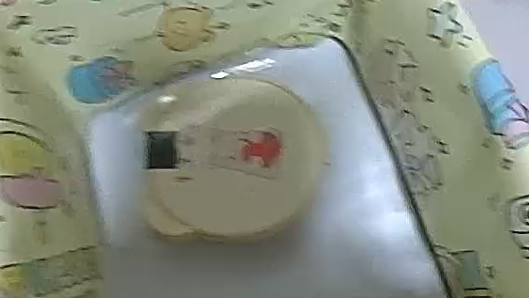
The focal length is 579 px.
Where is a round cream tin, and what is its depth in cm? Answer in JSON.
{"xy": [232, 169], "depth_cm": 23.6}
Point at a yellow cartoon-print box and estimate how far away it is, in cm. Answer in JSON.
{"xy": [518, 141], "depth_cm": 15.0}
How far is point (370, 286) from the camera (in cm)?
23.0
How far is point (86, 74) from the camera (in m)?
0.229
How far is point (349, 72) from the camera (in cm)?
25.8
